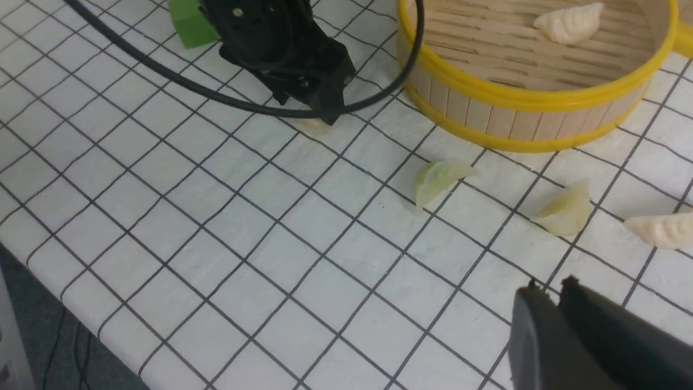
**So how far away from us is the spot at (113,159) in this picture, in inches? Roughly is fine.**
17 inches.

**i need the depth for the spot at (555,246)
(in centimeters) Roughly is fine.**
36 centimeters.

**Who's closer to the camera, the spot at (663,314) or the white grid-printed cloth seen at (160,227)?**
The spot at (663,314).

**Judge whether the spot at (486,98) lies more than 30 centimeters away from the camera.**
Yep.

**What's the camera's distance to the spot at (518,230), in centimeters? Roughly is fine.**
37 centimeters.

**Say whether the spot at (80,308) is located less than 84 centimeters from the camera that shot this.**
Yep.

